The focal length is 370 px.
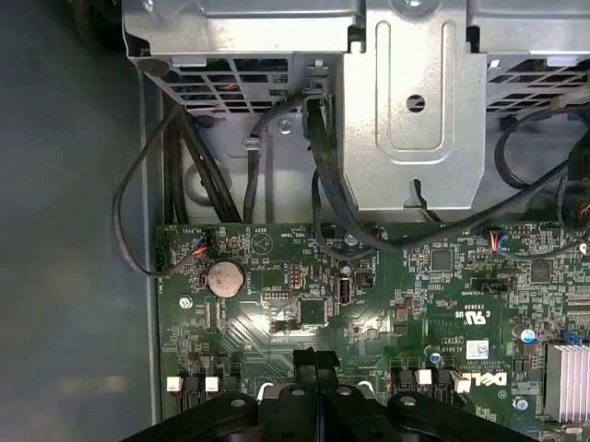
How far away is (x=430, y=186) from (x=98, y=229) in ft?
0.437

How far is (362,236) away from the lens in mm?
154

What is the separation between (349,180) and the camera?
0.406 ft

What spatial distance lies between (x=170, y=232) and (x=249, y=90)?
0.305 feet

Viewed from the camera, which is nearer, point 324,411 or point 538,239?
point 324,411

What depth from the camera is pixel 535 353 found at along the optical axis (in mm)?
214

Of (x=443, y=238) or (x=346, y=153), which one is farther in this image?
(x=443, y=238)

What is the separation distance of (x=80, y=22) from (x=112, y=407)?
15.9cm

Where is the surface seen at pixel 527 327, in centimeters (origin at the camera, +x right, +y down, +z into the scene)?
(13.7, 6.0, 21.2)

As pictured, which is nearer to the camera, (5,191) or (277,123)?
(5,191)

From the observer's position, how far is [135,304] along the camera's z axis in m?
0.187

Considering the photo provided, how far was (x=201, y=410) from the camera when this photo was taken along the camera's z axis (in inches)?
4.07

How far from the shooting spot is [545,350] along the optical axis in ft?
0.705

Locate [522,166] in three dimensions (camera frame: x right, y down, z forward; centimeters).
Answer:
(13.9, -3.6, 22.1)

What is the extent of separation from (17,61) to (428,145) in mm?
132

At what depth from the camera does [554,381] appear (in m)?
0.209

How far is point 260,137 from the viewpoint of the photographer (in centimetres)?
21.6

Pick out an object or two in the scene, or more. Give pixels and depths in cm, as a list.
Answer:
- bare metal drive cage (415,121): 12.3 cm
- ribbed heatsink (567,378): 20.6 cm
- round coin battery (223,277): 20.3 cm
